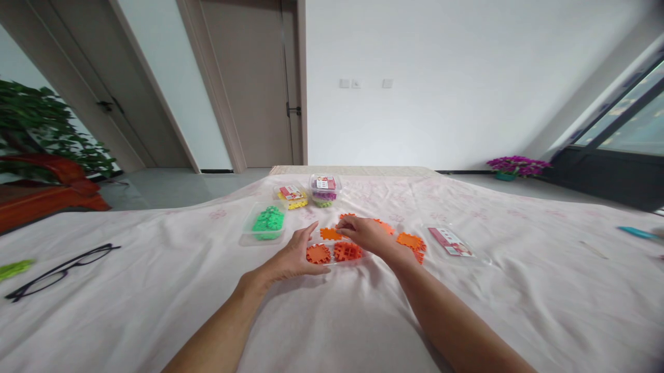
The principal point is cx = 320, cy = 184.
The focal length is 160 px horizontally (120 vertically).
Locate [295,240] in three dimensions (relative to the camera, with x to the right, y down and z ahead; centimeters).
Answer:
(-5.4, 16.0, 34.6)

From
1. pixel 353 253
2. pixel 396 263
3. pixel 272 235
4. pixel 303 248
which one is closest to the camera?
pixel 396 263

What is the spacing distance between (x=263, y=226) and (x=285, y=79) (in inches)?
75.17

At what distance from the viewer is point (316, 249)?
1.281 feet

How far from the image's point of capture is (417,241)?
16.98 inches

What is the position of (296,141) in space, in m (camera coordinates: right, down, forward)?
(-0.309, -0.717, 2.028)

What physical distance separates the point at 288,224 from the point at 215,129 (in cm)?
184.9

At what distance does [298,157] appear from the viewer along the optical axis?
2.183 metres

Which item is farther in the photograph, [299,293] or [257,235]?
[257,235]

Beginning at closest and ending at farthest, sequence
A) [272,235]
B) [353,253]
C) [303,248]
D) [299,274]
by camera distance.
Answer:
1. [299,274]
2. [303,248]
3. [353,253]
4. [272,235]

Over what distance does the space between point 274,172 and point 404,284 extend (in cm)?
82.8

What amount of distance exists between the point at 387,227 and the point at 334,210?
0.181 metres

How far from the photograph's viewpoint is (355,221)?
13.21 inches

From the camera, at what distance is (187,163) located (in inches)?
83.77

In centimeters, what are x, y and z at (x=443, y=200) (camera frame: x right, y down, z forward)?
(50.2, 8.8, 66.7)

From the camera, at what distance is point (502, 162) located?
2036 millimetres

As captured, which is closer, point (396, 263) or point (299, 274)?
point (396, 263)

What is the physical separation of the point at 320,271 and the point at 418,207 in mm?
481

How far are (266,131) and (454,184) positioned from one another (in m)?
1.889

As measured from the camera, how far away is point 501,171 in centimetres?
207.1

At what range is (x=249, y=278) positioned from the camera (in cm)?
26.5

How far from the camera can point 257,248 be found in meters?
0.401

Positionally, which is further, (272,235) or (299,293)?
(272,235)
